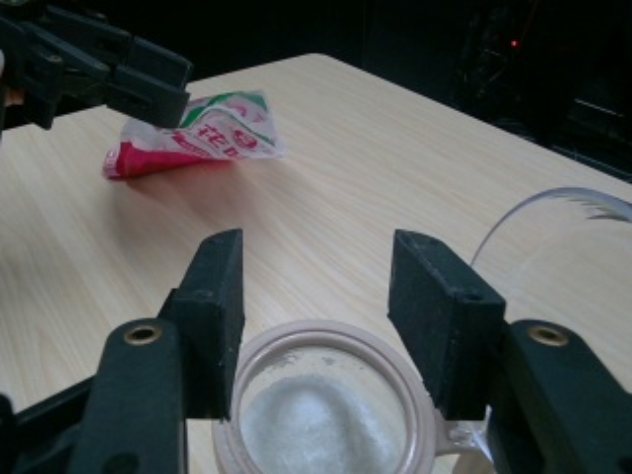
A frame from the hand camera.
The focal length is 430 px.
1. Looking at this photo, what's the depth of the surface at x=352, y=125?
523 millimeters.
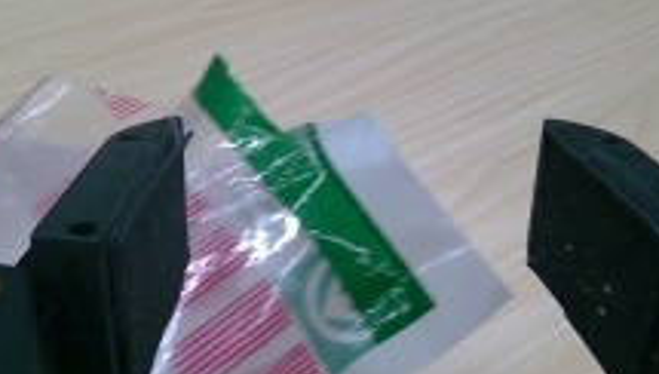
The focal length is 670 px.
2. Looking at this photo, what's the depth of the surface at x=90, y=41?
327 millimeters.
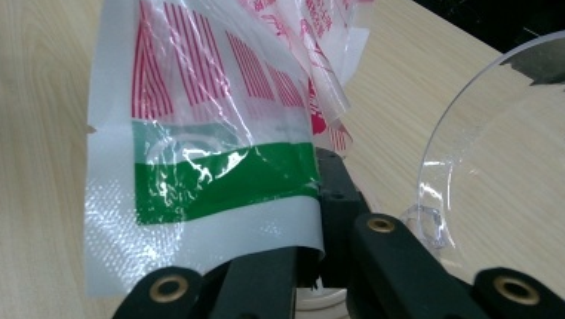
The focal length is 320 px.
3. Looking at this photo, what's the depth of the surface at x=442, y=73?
398 millimeters.
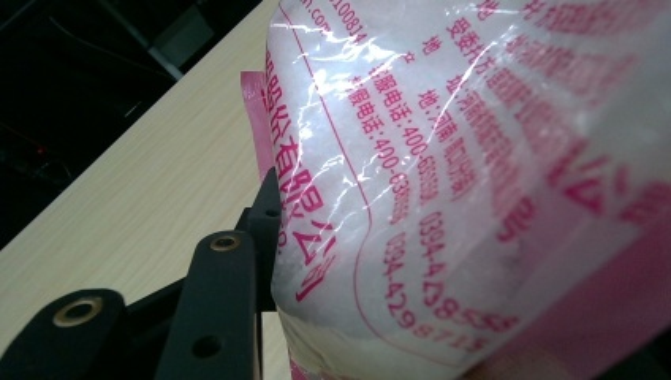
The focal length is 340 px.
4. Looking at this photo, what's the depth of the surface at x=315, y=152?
95 millimeters.
